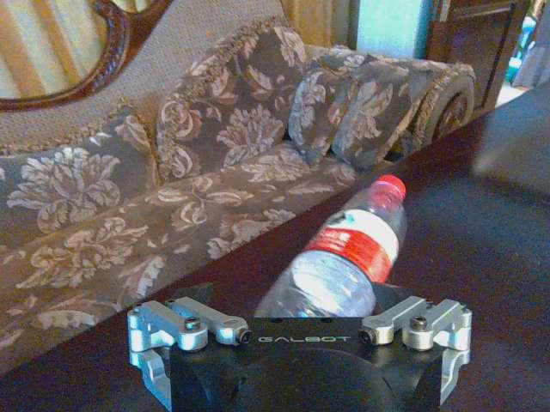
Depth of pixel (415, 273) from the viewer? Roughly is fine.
Depth: 29 centimetres.

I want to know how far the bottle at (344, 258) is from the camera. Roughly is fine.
22 centimetres.

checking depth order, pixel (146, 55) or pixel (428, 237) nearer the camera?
Pixel (428, 237), it seems.

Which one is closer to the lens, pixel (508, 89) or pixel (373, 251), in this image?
The closer one is pixel (373, 251).

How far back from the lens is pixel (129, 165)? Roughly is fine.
112 centimetres, roughly.

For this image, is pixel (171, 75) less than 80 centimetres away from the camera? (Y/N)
N

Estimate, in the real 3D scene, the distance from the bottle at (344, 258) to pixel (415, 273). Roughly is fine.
Around 10 centimetres.

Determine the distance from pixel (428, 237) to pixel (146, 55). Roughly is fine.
I'd say 129 centimetres.

